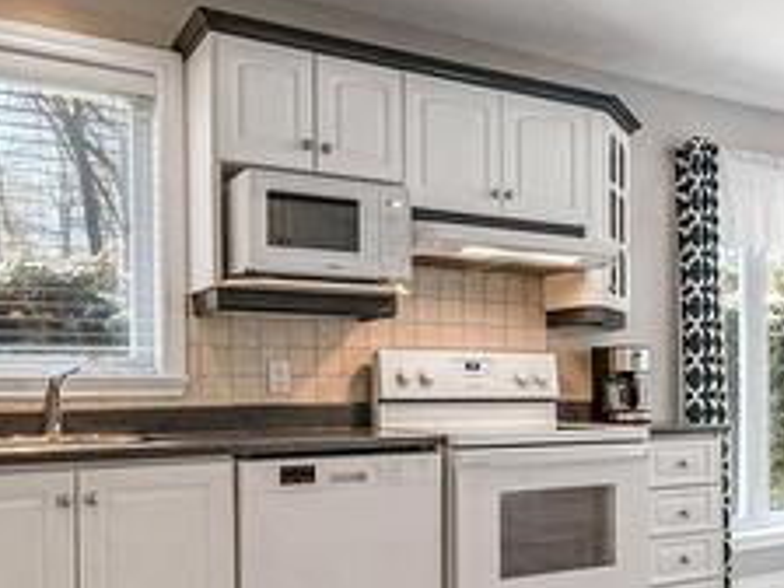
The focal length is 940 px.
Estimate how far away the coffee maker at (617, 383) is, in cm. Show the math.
Endpoints: (620, 342), (620, 422)
True size ≈ 33.0 cm
Size in pixels = 422 − 342 = 80 px
Distance = focal length × true size ÷ size in pixels = 940 × 33.0 ÷ 80 = 387.8 cm
